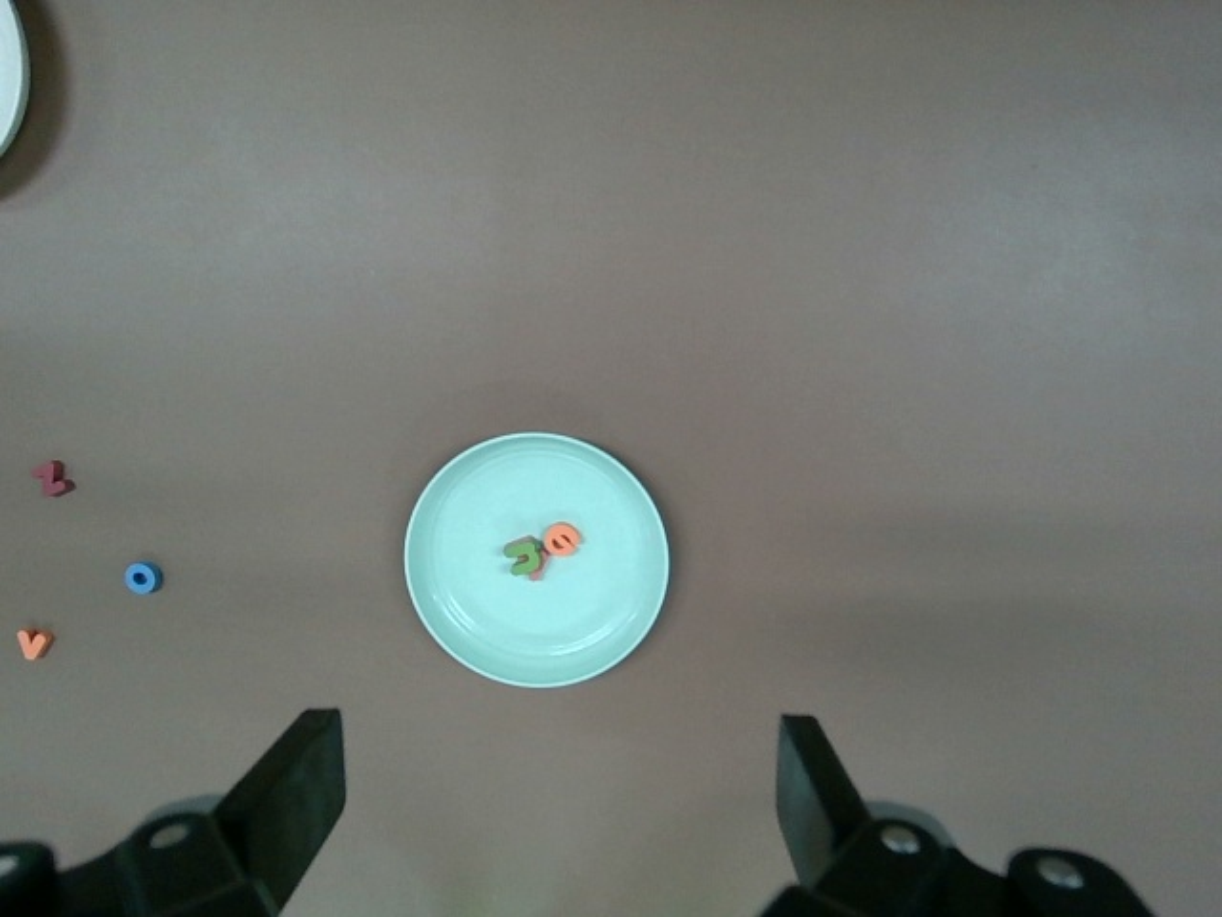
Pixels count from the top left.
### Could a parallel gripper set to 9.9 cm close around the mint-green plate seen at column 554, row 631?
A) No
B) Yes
A)

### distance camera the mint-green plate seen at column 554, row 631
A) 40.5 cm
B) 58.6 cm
B)

